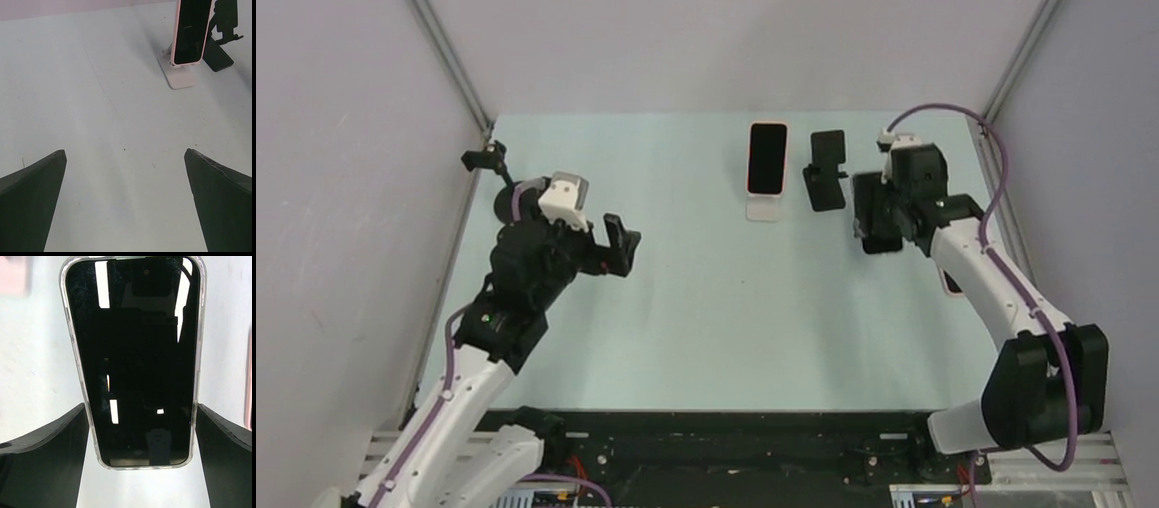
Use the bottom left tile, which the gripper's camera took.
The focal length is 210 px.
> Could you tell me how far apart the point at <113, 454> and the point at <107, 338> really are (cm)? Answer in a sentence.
The direct distance between the point at <113, 454> and the point at <107, 338> works out to 9 centimeters.
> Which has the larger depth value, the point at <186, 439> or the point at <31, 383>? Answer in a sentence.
Measured from the camera, the farther of the point at <186, 439> and the point at <31, 383> is the point at <31, 383>.
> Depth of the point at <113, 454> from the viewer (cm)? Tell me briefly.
The depth of the point at <113, 454> is 16 centimeters.
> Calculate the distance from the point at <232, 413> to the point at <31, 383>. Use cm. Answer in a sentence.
The vector from the point at <232, 413> to the point at <31, 383> has a length of 29 centimeters.
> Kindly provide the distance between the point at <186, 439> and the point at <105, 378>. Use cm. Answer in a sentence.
From the point at <186, 439> to the point at <105, 378> it is 7 centimeters.
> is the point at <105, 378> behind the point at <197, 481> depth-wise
No
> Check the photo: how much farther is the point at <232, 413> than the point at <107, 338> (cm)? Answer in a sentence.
Depth-wise, the point at <232, 413> exceeds the point at <107, 338> by 17 centimeters.
